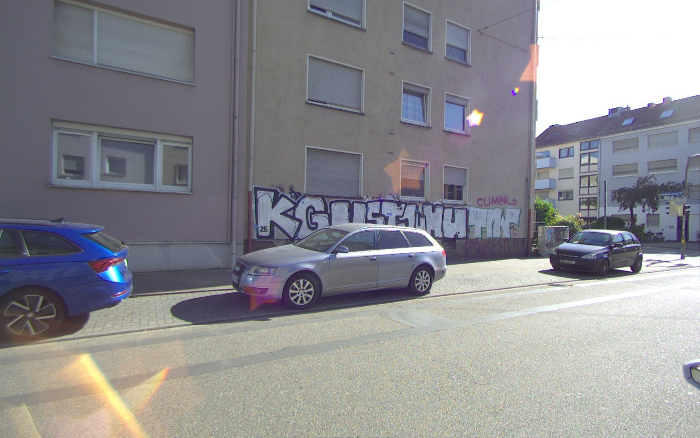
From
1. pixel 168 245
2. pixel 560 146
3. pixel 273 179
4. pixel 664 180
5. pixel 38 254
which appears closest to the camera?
pixel 38 254

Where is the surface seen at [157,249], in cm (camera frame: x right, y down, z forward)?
(-498, 68, 914)

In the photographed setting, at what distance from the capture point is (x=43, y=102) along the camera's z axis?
7943 mm

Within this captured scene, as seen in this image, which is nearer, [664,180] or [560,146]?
[664,180]

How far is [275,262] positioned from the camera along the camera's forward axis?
20.6 feet

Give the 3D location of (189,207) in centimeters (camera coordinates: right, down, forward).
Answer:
(-431, -36, 945)

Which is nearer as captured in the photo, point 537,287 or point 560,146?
point 537,287

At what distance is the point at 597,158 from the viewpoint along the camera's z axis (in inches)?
1744

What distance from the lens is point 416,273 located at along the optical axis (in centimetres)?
791

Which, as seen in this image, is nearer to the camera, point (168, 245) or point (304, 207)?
point (168, 245)

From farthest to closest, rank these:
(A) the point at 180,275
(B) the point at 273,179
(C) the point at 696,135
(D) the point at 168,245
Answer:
(C) the point at 696,135
(B) the point at 273,179
(D) the point at 168,245
(A) the point at 180,275

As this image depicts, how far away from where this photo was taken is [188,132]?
940 cm

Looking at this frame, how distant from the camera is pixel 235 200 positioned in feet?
32.9

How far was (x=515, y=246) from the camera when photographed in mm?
16611

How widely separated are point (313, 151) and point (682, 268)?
14188 millimetres

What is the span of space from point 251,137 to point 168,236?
3.40m

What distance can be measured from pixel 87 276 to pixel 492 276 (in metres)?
9.21

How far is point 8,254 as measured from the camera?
449 cm

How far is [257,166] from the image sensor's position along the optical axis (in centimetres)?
1041

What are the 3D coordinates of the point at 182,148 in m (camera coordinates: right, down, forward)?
(-4.52, -1.87, 9.54)

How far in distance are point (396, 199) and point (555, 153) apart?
4529 cm

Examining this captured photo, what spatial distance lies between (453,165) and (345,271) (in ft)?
30.5

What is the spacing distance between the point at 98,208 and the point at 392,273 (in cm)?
702
